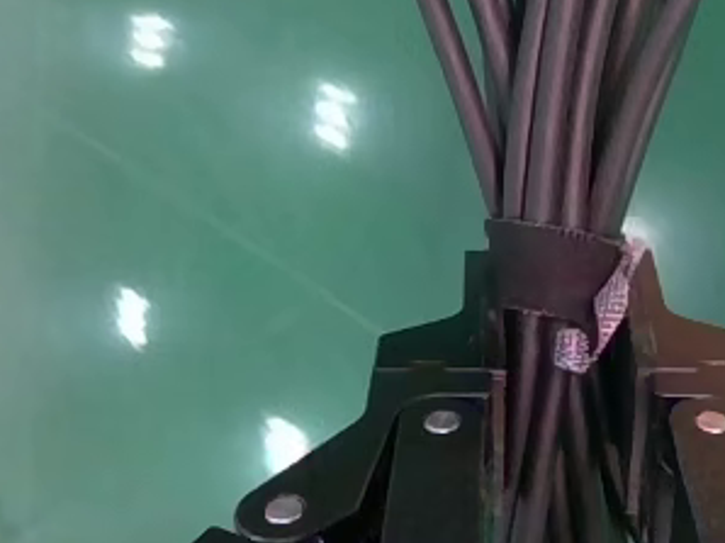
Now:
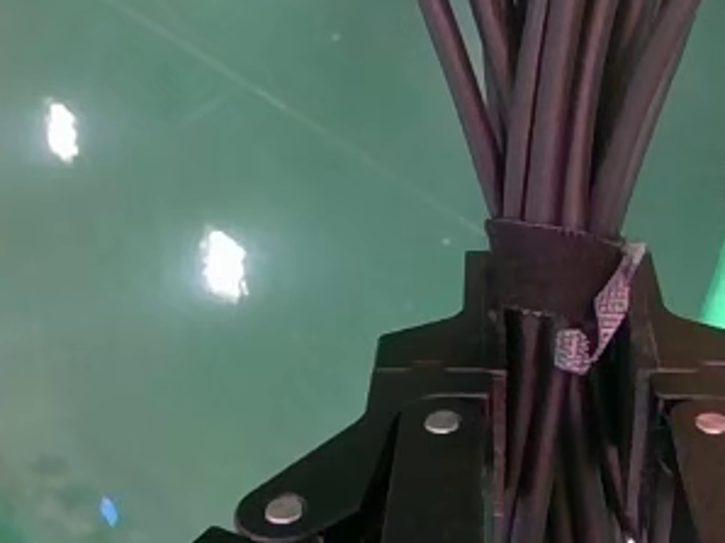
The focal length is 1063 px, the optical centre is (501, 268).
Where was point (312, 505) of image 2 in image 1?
on the gripper
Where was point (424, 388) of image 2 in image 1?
on the gripper
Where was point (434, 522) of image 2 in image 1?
on the gripper
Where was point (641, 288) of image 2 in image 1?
on the gripper
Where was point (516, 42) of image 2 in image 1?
on the gripper
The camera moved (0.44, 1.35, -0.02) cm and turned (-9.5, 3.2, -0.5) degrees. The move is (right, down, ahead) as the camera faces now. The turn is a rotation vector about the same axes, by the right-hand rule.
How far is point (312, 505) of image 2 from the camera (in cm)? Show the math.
Match in image 1: it moves with the camera, so can't triangulate
Depth by eye ≈ 10.9 cm
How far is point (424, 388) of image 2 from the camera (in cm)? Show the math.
Match in image 1: it moves with the camera, so can't triangulate
Depth by eye ≈ 13.0 cm
